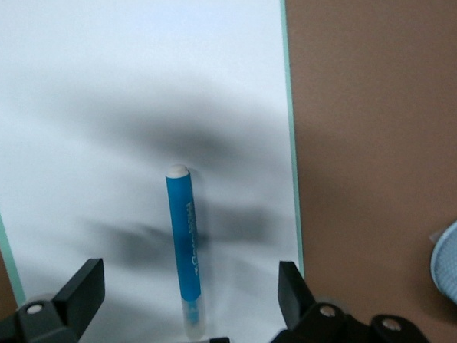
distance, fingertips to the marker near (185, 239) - 0.040 m
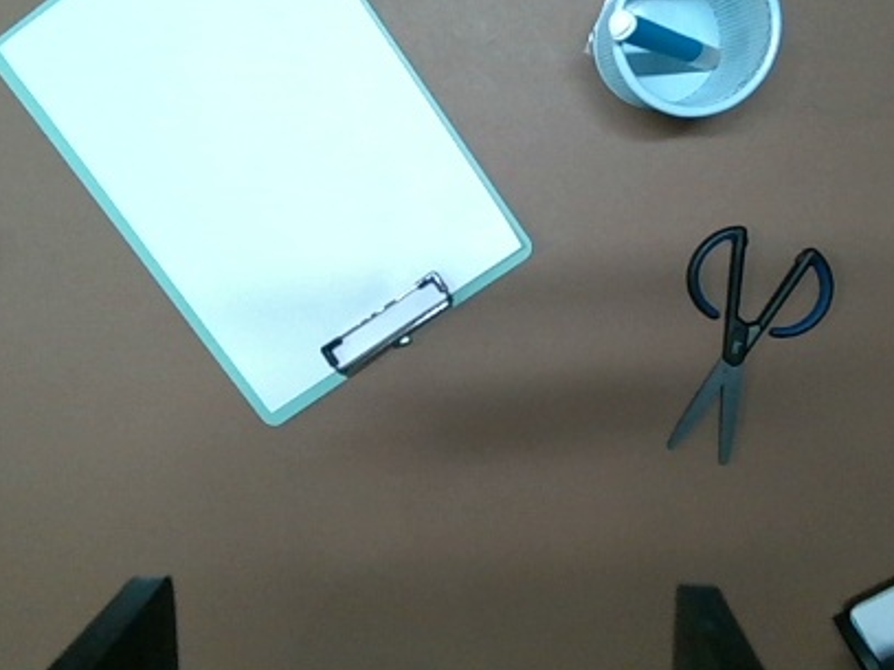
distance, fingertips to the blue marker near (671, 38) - 0.384 m
